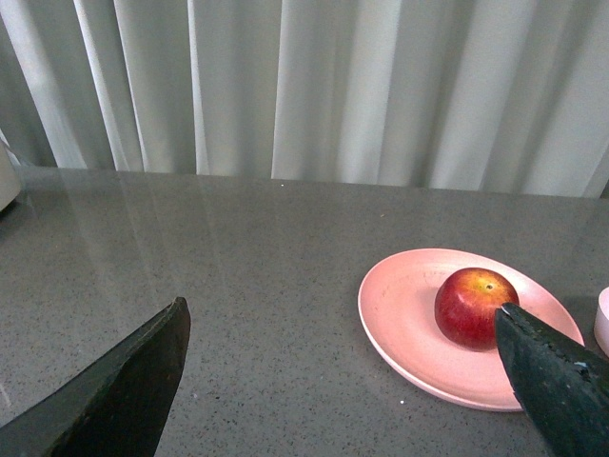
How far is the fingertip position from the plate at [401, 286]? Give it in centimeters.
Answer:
38
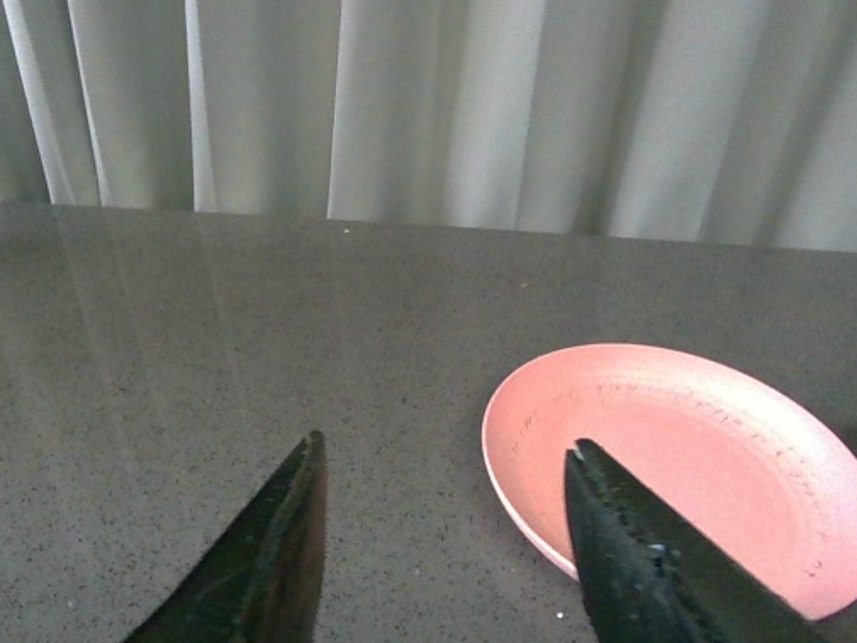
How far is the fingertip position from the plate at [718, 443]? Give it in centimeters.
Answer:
41
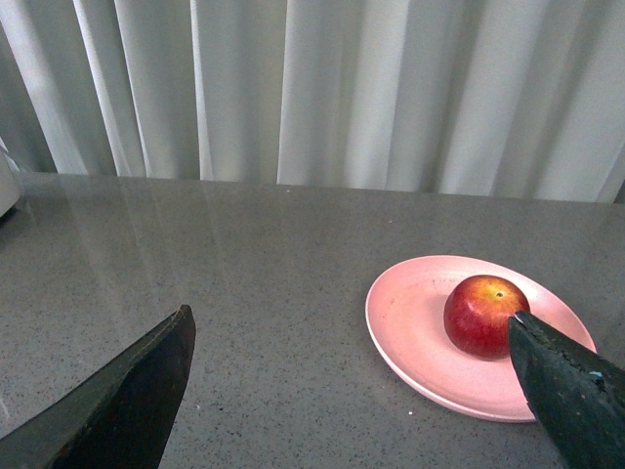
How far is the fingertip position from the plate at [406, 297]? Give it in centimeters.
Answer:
38
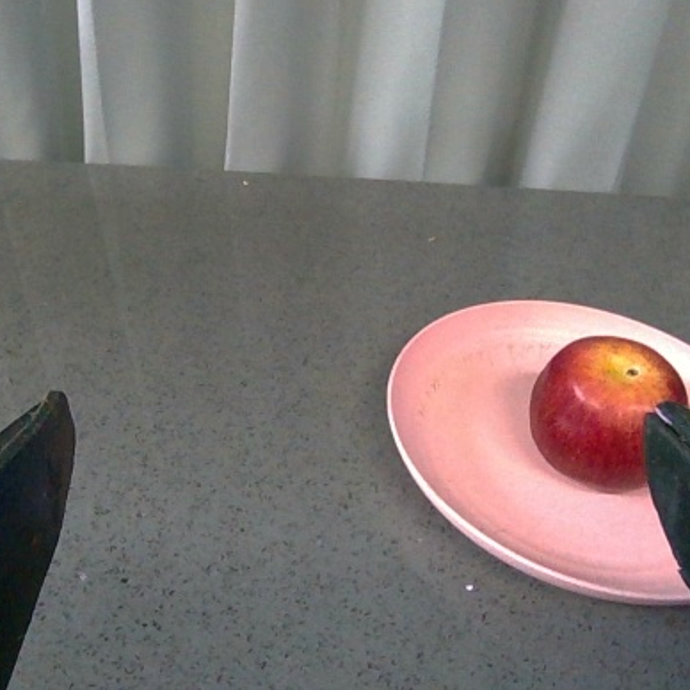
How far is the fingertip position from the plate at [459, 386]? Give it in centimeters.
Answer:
37
